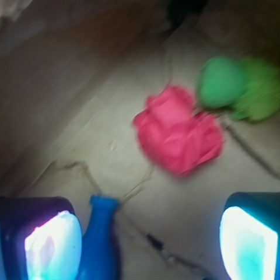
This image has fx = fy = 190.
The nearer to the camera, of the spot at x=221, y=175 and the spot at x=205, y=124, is the spot at x=205, y=124.
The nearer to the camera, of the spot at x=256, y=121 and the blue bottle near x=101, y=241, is the blue bottle near x=101, y=241.
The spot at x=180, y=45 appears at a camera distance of 15.8cm.
